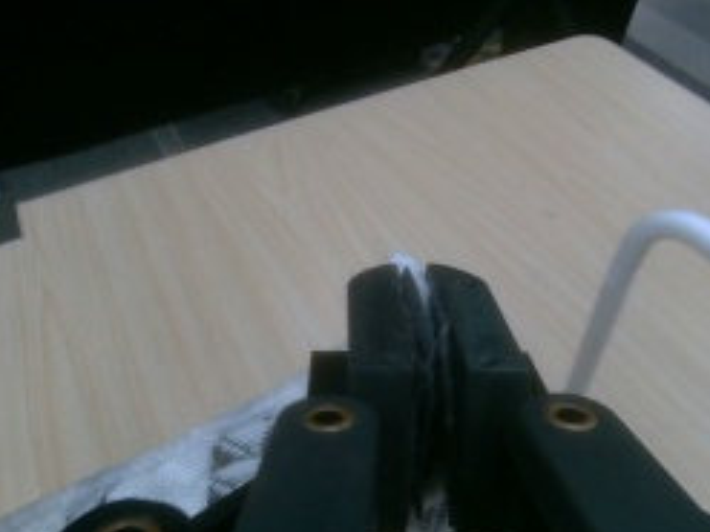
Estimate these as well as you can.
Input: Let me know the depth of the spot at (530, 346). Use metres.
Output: It's roughly 0.354 metres from the lens.
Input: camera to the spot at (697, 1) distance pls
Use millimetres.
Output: I'd say 2002 millimetres.
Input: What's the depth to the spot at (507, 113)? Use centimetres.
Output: Depth: 50.7 centimetres.
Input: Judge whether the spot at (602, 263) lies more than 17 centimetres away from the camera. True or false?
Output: true
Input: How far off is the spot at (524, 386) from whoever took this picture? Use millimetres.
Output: The depth is 75 millimetres.
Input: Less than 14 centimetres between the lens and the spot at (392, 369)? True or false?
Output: true
